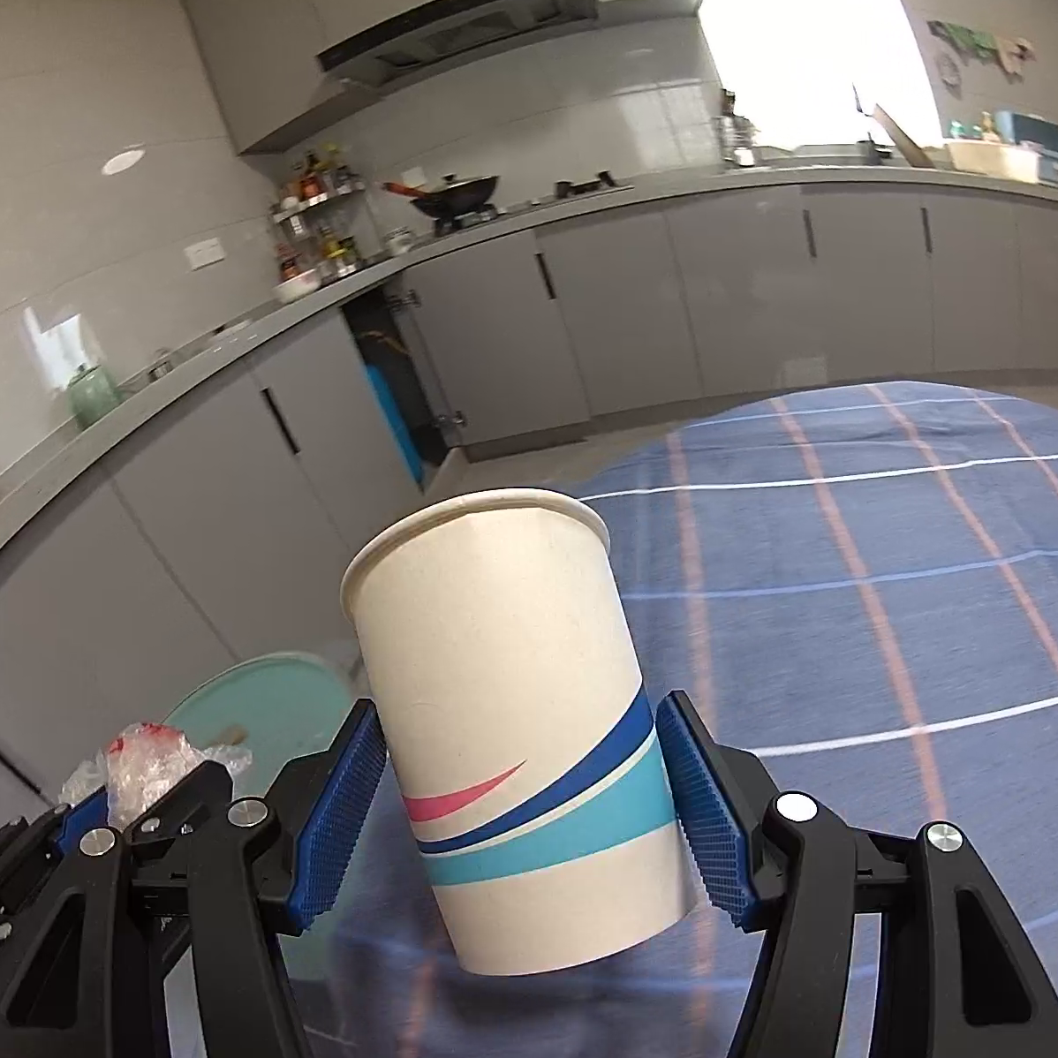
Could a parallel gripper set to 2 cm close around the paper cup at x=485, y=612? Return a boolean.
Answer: False
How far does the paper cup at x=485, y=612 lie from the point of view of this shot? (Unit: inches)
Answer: I'd say 3.9 in.
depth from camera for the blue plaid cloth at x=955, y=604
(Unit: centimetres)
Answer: Close to 20.1 cm.
